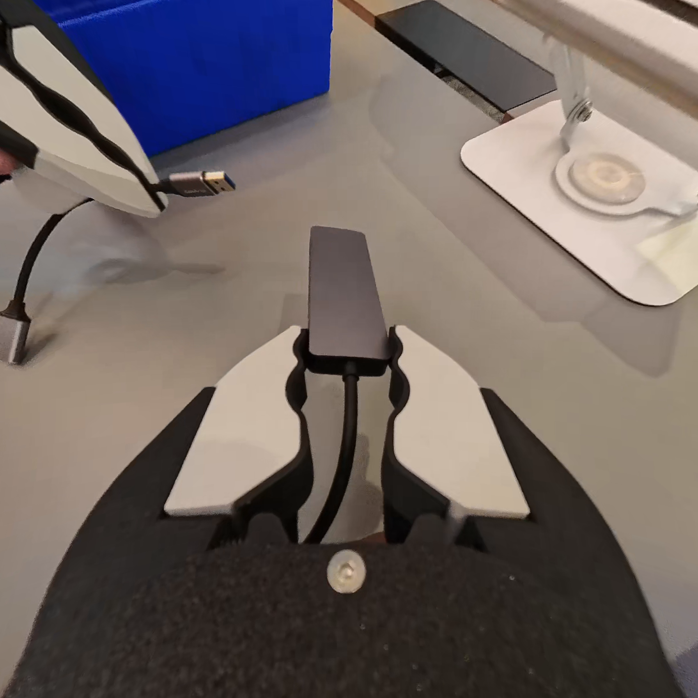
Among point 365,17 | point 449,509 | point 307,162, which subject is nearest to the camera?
point 449,509

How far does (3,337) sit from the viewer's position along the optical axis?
220 millimetres

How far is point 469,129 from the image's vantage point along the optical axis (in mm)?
331

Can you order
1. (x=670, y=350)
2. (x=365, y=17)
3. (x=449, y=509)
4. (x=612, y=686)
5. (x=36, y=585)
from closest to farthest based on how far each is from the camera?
(x=612, y=686) < (x=449, y=509) < (x=36, y=585) < (x=670, y=350) < (x=365, y=17)

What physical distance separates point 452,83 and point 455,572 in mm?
484

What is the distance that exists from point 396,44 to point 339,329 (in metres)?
0.50

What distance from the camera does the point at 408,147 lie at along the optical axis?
32.0 centimetres

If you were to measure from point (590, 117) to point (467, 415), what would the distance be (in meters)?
0.37

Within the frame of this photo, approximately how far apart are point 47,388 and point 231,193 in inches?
8.38

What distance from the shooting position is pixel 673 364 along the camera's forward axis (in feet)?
0.71

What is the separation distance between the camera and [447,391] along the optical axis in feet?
0.30

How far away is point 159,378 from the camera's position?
0.22 m

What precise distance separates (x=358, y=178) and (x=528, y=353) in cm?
21.8

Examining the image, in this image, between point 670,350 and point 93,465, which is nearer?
point 93,465

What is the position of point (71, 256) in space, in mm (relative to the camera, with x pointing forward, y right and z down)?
(266, -232, -77)

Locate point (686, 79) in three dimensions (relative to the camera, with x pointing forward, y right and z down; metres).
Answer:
(0.144, 0.152, -0.121)

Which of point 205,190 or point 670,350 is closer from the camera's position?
point 205,190

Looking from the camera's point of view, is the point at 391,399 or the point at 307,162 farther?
the point at 307,162

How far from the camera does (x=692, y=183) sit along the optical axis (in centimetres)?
28.4

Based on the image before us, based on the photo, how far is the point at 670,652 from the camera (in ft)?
0.50

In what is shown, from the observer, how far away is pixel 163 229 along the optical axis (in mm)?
277

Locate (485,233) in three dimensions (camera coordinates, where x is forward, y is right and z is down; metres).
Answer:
(0.271, 0.117, -0.098)

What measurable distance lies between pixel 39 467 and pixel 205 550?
0.22m
